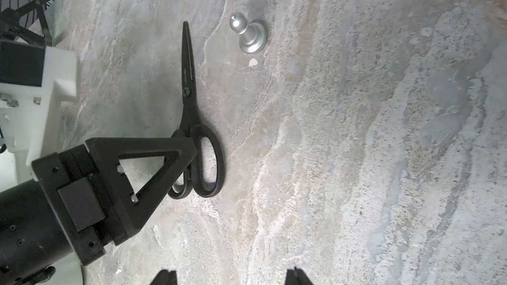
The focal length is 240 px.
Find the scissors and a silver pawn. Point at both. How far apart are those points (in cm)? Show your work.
Scissors: pixel (190, 128), depth ≈ 23.6 cm
Silver pawn: pixel (252, 32), depth ≈ 20.1 cm
Offset across the image ≈ 9.2 cm
Depth offset = 23.6 - 20.1 = 3.5 cm
Distance = sqrt(offset across the image^2 + depth offset^2) = sqrt(9.2^2 + 3.5^2) = 9.8 cm
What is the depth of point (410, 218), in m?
0.156
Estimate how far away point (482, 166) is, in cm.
14.2
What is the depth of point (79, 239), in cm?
15.0
